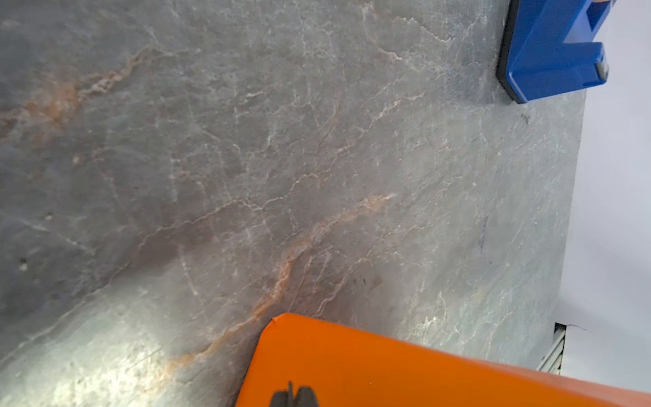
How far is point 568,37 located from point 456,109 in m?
0.108

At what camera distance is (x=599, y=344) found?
639 millimetres

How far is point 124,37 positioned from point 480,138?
28.7 centimetres

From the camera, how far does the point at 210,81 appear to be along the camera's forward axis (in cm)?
13.0

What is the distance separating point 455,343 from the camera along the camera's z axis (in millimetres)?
325

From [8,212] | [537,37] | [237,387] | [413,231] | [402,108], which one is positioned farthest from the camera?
[537,37]

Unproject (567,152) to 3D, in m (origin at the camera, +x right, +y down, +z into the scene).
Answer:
(0.344, -0.067, 0.533)

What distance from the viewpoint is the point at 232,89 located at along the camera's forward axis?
0.449ft

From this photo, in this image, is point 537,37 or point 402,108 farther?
point 537,37

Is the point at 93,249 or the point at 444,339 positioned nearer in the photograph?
the point at 93,249

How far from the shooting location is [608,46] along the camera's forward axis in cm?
57.1

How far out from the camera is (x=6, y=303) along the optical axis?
8.9cm

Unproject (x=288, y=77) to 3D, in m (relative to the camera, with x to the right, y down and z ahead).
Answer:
(-0.018, -0.054, 0.157)

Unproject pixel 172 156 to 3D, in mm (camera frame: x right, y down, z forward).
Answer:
(-58, -16, 121)

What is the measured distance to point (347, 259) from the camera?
7.91 inches

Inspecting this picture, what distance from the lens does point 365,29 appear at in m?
0.192

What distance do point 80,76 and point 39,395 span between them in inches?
3.83

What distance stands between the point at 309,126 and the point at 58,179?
10.8cm

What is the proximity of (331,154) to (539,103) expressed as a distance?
0.338 metres

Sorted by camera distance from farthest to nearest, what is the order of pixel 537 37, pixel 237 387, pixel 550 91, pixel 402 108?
pixel 550 91 → pixel 537 37 → pixel 402 108 → pixel 237 387

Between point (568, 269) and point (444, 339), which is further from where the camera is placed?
point (568, 269)

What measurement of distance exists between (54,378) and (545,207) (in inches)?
21.49

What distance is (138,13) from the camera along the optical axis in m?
0.109
